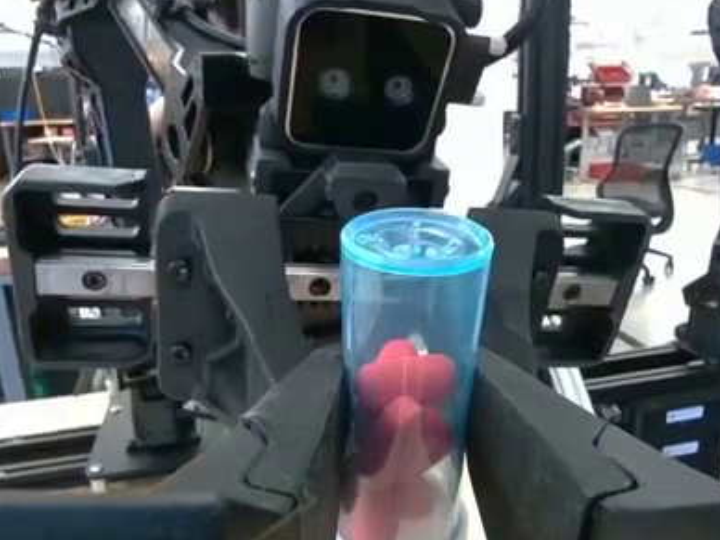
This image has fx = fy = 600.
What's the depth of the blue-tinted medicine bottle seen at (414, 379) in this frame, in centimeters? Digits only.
8.7
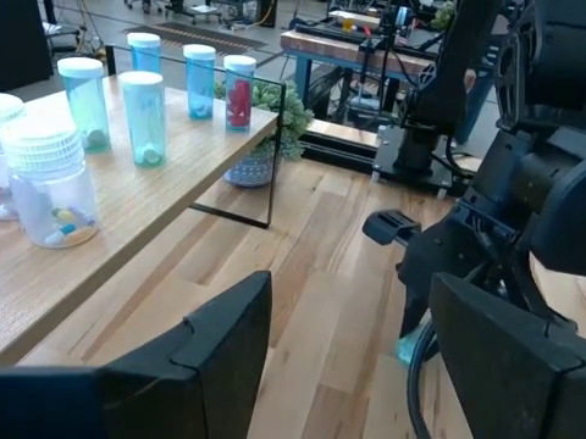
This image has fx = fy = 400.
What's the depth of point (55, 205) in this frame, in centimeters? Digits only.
20.4
